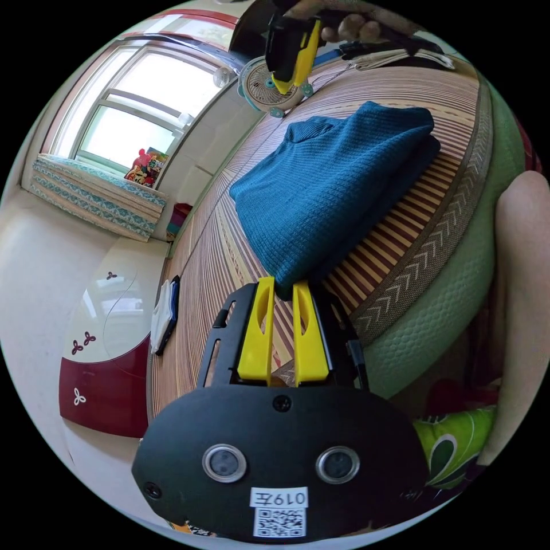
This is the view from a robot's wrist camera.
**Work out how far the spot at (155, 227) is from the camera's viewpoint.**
Approx. 2.343 m

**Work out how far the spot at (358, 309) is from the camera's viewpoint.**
Approx. 0.190 m

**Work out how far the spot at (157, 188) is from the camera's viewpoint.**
Approx. 1.918 m

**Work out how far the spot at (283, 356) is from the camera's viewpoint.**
Approx. 0.253 m

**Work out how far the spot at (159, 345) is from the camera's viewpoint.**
Approx. 0.938 m

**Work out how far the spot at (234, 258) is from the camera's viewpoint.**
Approx. 0.462 m

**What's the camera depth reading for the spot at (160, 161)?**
Approx. 1.706 m

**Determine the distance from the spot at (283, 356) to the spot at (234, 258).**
Approx. 0.316 m

